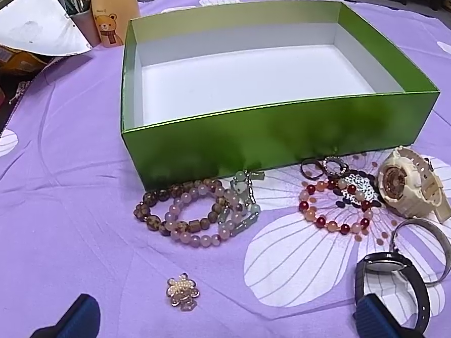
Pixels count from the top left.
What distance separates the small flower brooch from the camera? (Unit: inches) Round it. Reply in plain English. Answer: The depth of the small flower brooch is 8 inches.
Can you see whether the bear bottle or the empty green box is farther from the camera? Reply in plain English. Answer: Ranking the bear bottle and the empty green box by depth, the farther comes out as the bear bottle.
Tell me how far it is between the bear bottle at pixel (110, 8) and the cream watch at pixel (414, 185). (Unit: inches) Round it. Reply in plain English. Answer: The bear bottle and the cream watch are 17 inches apart.
